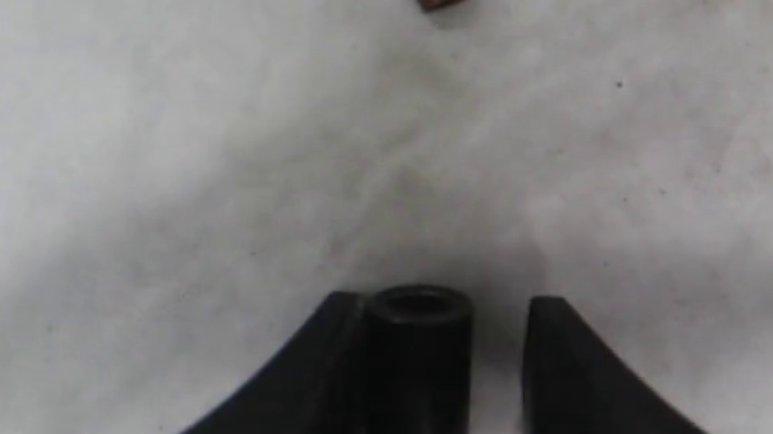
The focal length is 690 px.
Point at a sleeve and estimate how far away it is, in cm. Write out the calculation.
Location: (416, 399)
Opposite edges: (363, 403), (469, 403)
Apparent size = 469 - 363 = 106 px
Actual size: about 1.6 cm
Depth = focal length * actual size / apparent size = 690 * 1.6 / 106 = 10.4 cm
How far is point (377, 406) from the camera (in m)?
0.105
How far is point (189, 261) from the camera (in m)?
0.111
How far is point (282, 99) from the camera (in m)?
0.109
